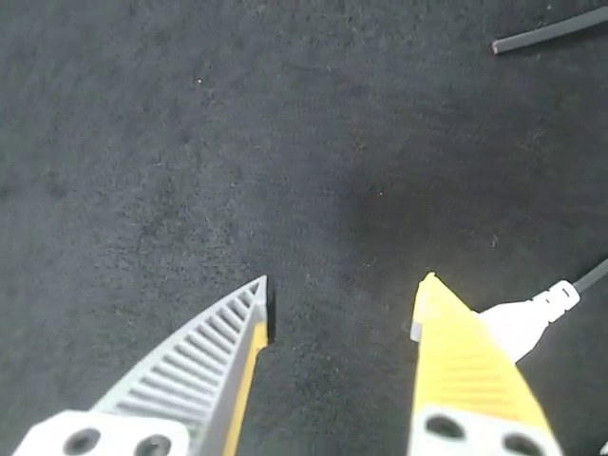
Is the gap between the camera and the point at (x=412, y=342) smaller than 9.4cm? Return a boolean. false
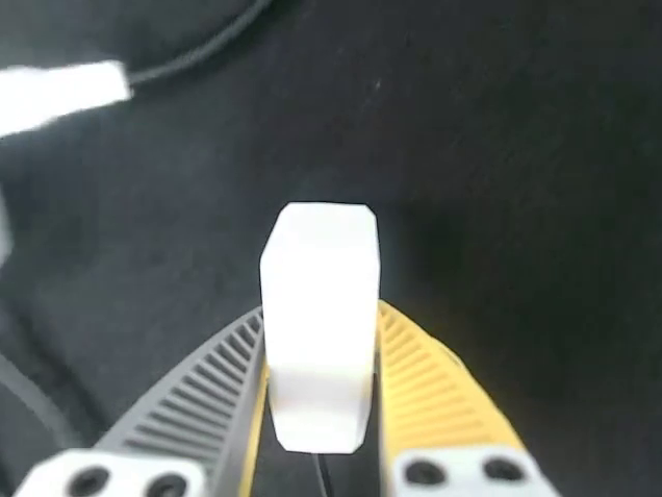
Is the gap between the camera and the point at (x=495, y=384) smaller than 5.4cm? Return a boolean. false
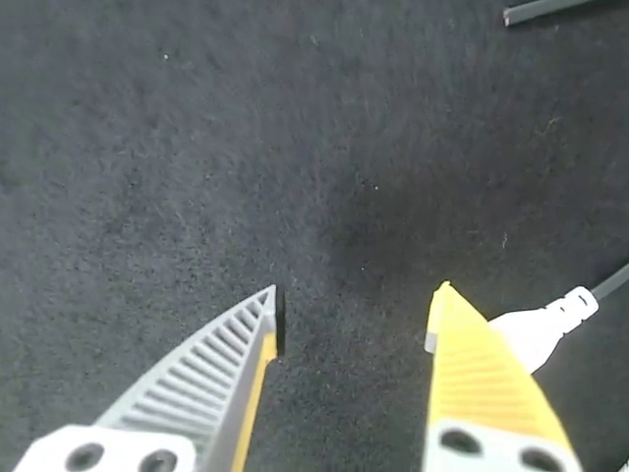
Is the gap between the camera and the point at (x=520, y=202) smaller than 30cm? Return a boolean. true
